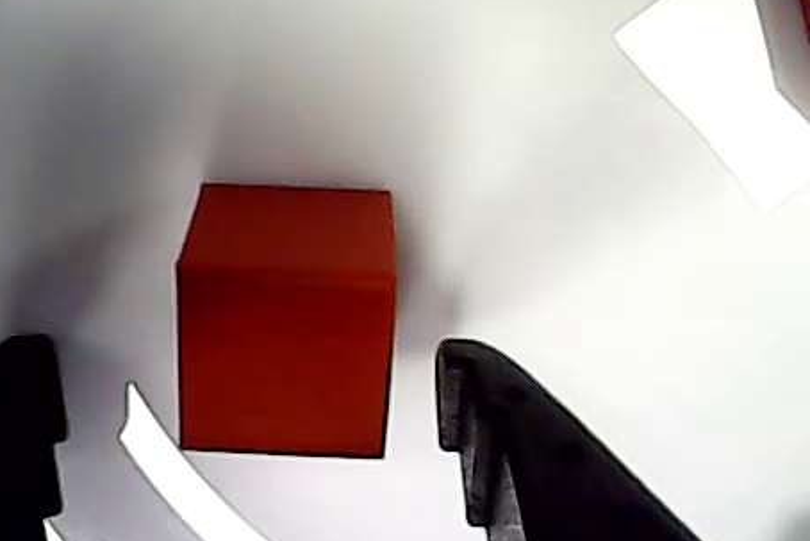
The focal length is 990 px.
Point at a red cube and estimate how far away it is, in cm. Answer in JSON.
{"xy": [289, 318], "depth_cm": 8.9}
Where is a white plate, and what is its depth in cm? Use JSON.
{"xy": [293, 16], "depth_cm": 9.7}
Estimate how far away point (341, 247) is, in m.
0.092
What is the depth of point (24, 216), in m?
0.103
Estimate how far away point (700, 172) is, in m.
0.102
